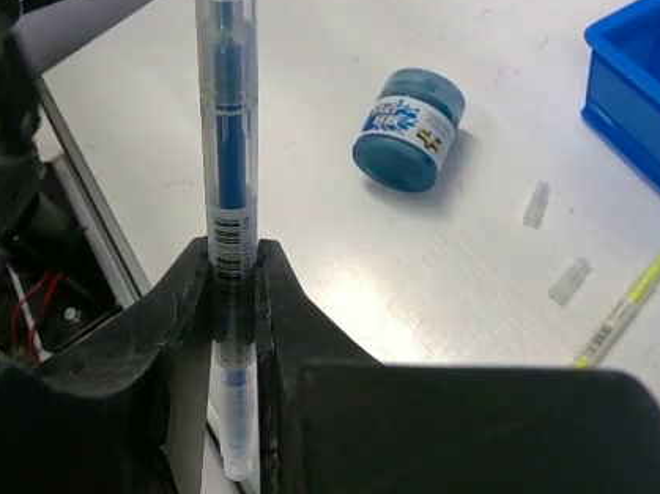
the blue roll physical width ... 62 millimetres.
depth at the blue roll ... 428 millimetres.
